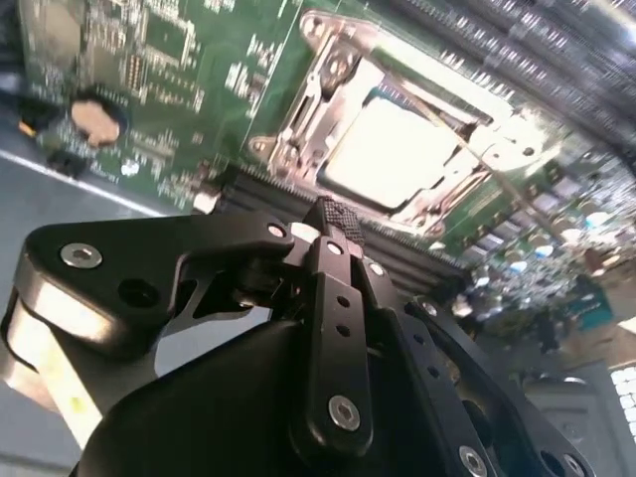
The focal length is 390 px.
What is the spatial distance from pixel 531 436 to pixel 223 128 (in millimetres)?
148

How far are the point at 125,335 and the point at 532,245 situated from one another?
0.182m

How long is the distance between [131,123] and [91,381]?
138 mm

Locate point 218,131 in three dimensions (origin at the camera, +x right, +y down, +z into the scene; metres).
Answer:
(-0.042, -0.045, 0.168)

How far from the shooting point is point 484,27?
12.0 cm

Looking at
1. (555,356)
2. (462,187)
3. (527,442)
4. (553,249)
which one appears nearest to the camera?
(527,442)

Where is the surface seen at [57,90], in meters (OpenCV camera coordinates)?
(-0.109, -0.062, 0.163)

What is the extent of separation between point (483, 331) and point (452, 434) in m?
0.213

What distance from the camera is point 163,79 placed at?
0.153 meters

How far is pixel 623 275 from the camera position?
0.192 metres

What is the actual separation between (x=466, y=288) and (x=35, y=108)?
220 millimetres

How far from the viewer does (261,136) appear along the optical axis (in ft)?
0.545

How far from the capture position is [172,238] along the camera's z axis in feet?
0.284

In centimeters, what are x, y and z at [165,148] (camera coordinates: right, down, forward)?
(-6.9, -4.1, 17.9)

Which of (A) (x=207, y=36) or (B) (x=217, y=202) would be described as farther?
(B) (x=217, y=202)

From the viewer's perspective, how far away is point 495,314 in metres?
0.245

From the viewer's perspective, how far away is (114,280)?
70mm

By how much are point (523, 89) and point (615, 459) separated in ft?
0.586

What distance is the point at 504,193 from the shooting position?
0.171 meters

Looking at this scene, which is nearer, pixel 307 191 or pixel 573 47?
pixel 573 47

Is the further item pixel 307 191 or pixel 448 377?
pixel 307 191

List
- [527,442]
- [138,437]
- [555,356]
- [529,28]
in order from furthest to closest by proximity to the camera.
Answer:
[555,356] > [529,28] > [527,442] > [138,437]

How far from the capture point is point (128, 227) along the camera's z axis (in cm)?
8.3
